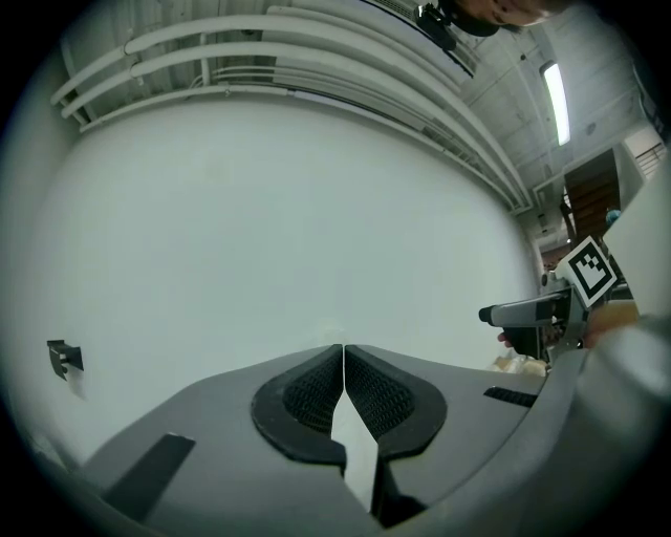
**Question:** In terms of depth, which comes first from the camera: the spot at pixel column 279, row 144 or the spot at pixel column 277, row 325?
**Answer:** The nearer one is the spot at pixel column 277, row 325.

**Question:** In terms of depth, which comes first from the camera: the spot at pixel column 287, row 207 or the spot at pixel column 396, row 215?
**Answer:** The nearer one is the spot at pixel column 287, row 207.

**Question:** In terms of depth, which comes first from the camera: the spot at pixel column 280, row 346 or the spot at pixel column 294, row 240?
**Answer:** The nearer one is the spot at pixel column 280, row 346.

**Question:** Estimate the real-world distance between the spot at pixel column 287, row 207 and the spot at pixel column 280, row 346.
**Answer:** Roughly 46.9 cm.

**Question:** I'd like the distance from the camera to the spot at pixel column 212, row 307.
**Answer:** Estimated at 38.0 cm.

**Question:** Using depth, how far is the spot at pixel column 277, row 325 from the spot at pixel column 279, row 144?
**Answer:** Estimated: 76.9 cm.

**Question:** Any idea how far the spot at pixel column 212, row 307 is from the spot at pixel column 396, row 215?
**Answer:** Around 83.0 cm, point to point.

